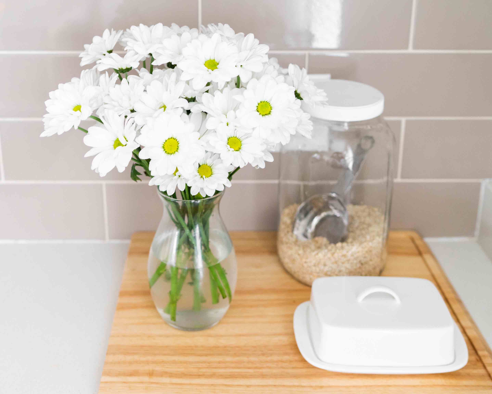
(1) To grasp the clear glass vase at pixel (192, 263), what opening width is needed?
Solution: 0.101 metres.
(2) Could you figure out which of the bouquet of white daisies at pixel (182, 106) and the clear glass vase at pixel (192, 263) is farther away?
Solution: The clear glass vase.
(3) Length of the butter dish tray at pixel (361, 369) (longest side)?
Solution: 0.190 metres.
(4) Find the distance between the glass storage jar at pixel (337, 187) and the clear glass vase at pixel (192, 263).
Solution: 0.255 metres.
(5) Give me a length estimate for the white butter dish at pixel (379, 325).
Solution: 0.183 metres.
